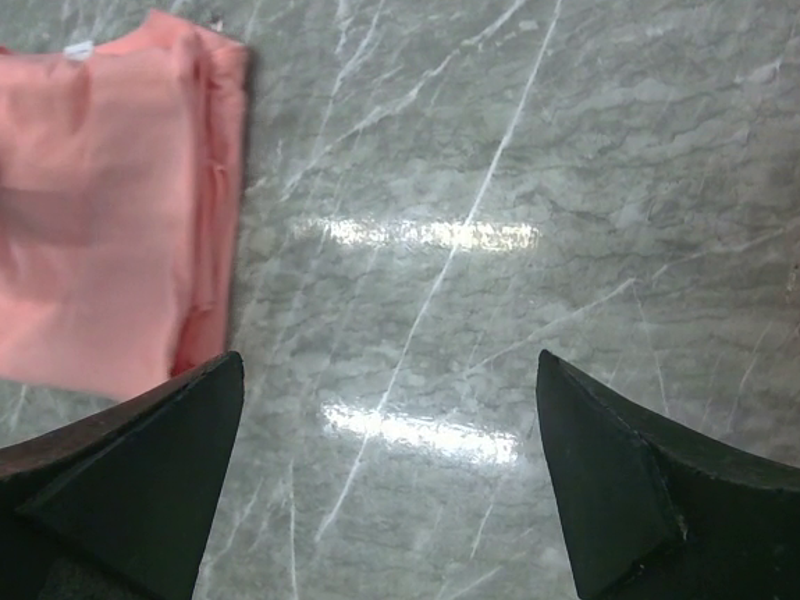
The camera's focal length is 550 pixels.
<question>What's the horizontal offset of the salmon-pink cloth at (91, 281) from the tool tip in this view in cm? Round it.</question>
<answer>left: 20</answer>
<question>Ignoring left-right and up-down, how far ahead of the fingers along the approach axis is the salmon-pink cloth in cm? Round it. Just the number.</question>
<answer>16</answer>
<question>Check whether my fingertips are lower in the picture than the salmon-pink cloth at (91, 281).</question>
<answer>yes</answer>
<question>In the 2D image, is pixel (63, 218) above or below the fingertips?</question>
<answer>above</answer>
